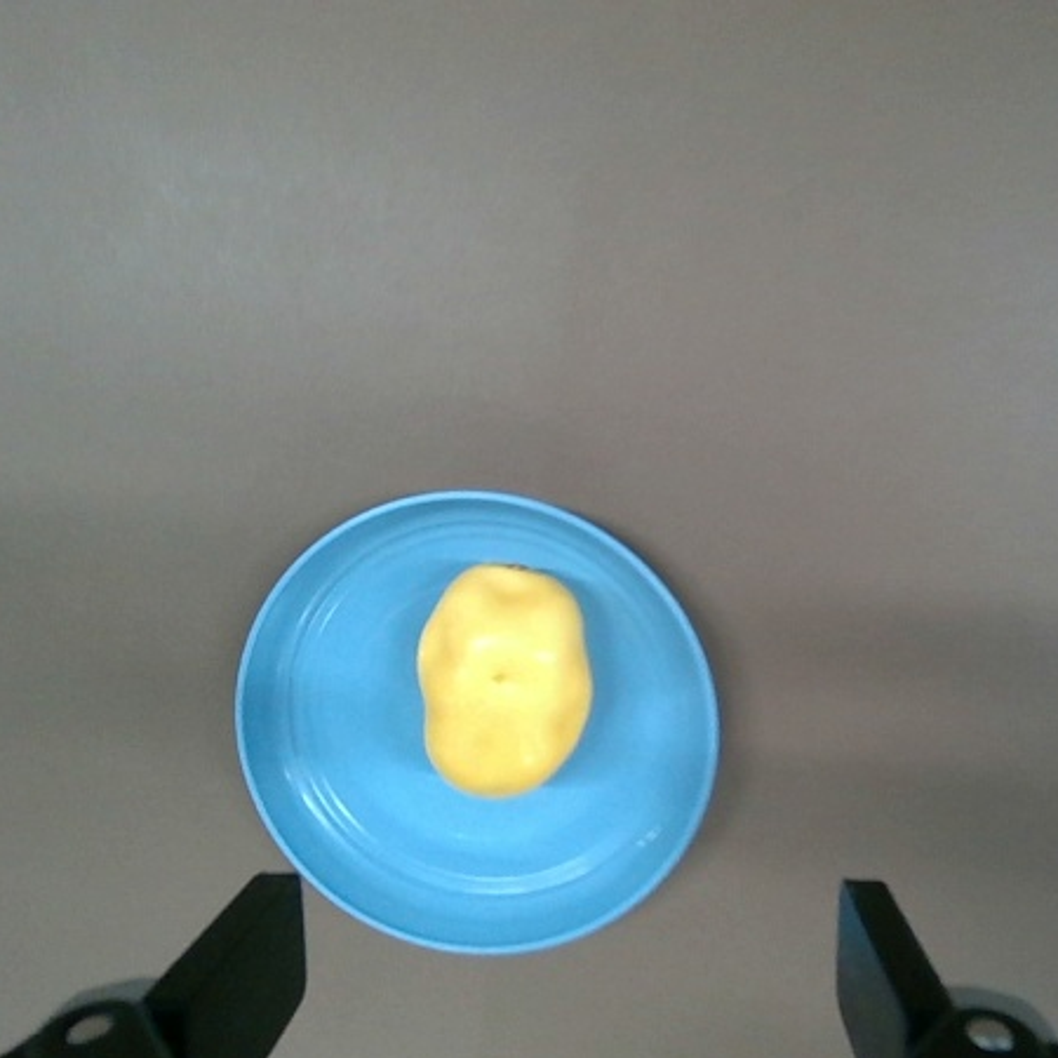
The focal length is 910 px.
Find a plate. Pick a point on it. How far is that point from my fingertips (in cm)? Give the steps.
Where the fingertips would meet: pixel (578, 899), depth ≈ 16.4 cm
Plate: pixel (457, 871), depth ≈ 40.0 cm
Ahead = object depth - fingertip depth = 40.0 - 16.4 = 23.6 cm
Right of the fingertips ≈ -6.9 cm
Down from the fingertips ≈ 7.4 cm
Distance = sqrt(ahead^2 + right^2 + down^2) = sqrt(23.6^2 + (-6.9)^2 + 7.4^2) = 25.7 cm
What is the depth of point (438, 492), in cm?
36.4
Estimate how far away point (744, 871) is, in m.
0.404
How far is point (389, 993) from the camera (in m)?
0.421
